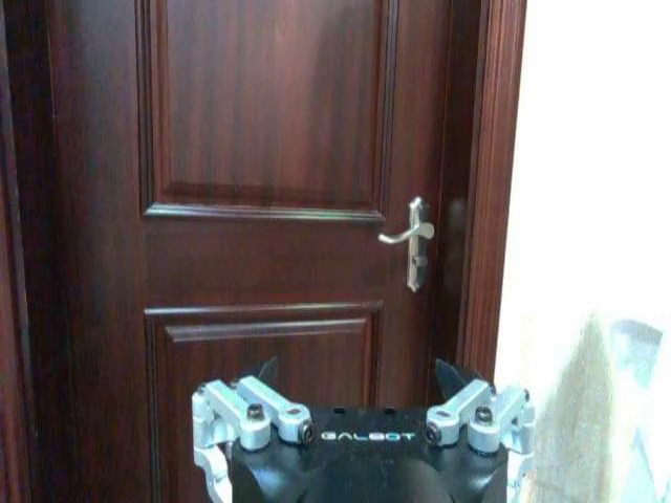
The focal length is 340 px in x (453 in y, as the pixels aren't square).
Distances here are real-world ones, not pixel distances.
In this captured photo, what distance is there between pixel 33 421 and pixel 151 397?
0.155 metres

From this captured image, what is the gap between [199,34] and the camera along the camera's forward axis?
21.98 inches

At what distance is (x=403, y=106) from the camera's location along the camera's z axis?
2.145 ft

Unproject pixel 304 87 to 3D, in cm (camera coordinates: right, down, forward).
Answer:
(-5.7, -22.5, 60.9)

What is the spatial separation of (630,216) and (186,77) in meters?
0.875

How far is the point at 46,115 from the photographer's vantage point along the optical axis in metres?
0.500

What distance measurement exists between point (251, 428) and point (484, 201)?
56.2cm

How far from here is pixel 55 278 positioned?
517mm

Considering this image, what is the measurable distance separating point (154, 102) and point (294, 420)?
55.9 cm

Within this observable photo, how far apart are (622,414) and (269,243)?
31.81 inches

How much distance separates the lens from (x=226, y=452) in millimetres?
156

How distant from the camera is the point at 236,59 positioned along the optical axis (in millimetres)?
577

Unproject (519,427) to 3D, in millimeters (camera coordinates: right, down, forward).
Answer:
(76, 53, 140)

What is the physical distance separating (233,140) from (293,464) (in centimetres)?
53.8

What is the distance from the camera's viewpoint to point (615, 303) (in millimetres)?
704

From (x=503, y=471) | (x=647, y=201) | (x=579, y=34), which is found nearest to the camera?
(x=503, y=471)

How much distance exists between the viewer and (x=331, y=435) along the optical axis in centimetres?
12.9

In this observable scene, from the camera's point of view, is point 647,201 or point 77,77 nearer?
point 77,77

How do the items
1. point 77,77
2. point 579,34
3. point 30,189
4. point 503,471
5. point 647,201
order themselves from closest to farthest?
point 503,471 < point 30,189 < point 77,77 < point 579,34 < point 647,201

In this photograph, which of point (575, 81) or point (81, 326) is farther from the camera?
point (575, 81)

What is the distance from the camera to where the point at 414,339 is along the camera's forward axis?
2.317 feet

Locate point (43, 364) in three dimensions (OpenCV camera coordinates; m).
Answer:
(-0.423, 0.118, 0.495)
